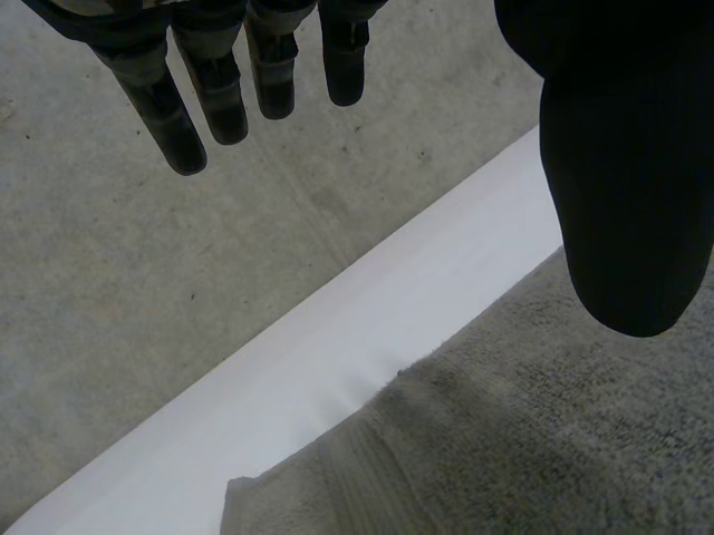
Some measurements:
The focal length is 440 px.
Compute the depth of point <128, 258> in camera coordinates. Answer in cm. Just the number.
57.8

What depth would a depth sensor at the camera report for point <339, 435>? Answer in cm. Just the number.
28.2

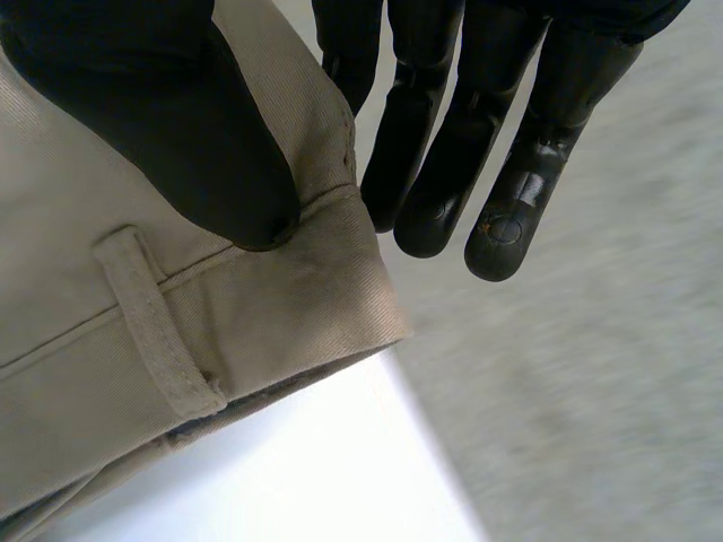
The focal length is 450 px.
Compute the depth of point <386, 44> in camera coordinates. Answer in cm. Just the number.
64.0

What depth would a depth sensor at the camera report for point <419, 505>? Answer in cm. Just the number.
51.1

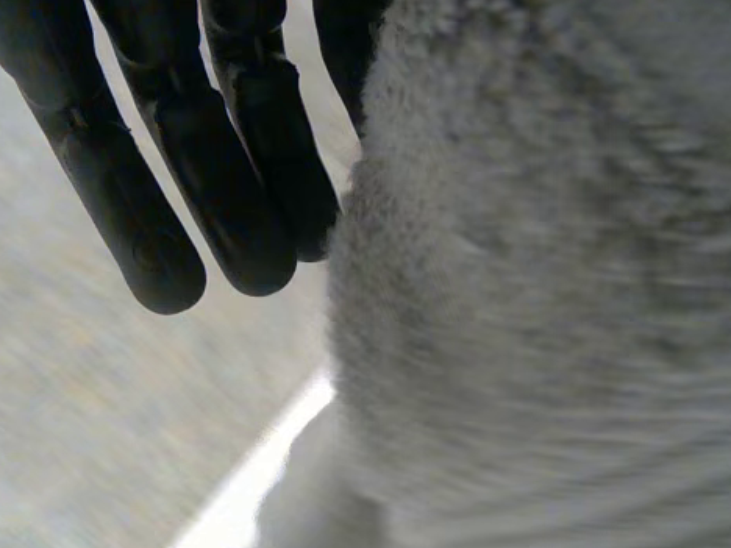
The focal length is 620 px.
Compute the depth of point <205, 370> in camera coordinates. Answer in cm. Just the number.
56.2

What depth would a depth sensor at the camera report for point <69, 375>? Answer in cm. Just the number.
52.6

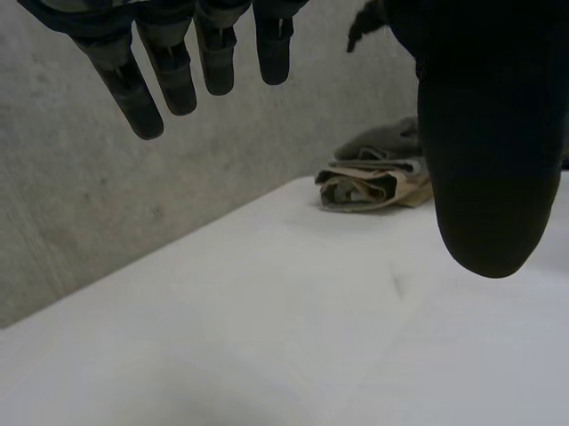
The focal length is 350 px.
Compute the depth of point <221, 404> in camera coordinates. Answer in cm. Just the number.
30.1

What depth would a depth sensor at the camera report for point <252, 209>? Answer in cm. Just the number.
82.3

